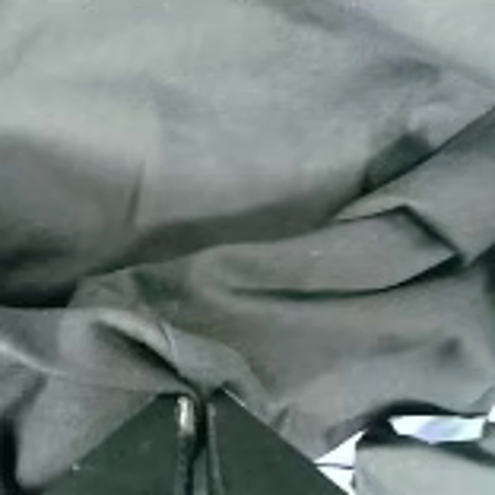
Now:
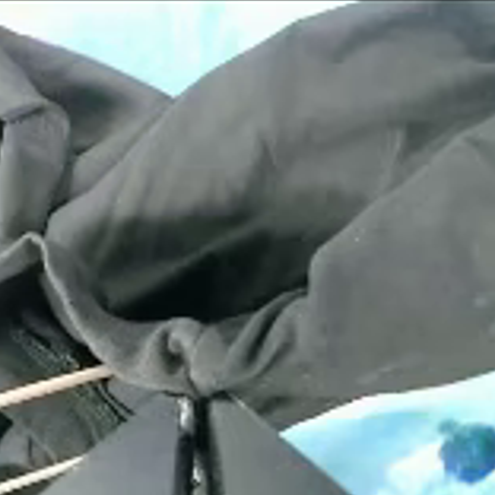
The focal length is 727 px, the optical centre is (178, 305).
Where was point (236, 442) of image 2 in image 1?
moved
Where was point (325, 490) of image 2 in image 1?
on the gripper
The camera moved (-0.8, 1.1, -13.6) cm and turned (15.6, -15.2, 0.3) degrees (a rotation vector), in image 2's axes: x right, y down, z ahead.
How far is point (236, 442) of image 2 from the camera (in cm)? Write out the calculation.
Same point in image 1: it moved, so can't triangulate
Depth ~ 13.0 cm
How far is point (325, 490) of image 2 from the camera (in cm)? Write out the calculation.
Same point in image 1: it moves with the camera, so can't triangulate
Depth ~ 11.2 cm
